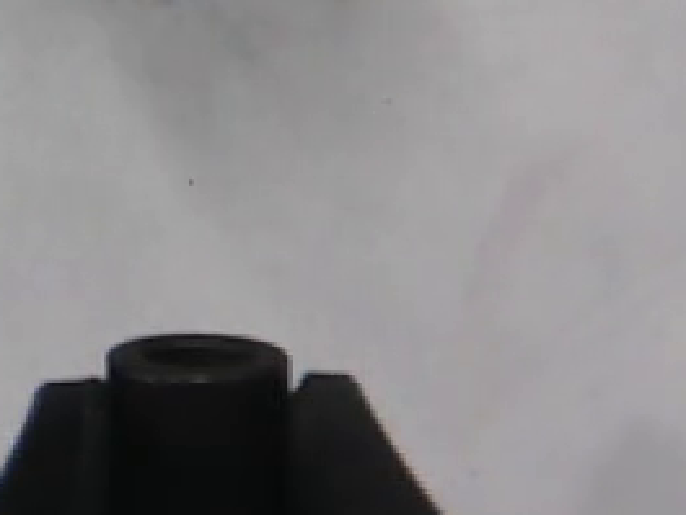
Find the distance between pixel (604, 262) and the camera.
Answer:
About 32.8 cm.
Could you estimate how far pixel (335, 50) is from the camera?
Answer:
About 32.8 cm.
What's the camera's distance to pixel (187, 353)?
Answer:
About 12.3 cm.
